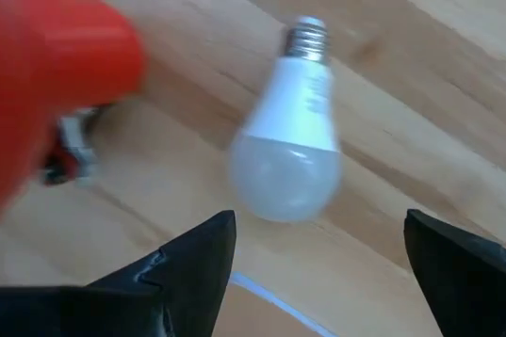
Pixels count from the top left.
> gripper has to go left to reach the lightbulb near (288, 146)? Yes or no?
Yes
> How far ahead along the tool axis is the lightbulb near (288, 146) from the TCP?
1.7 in ahead.
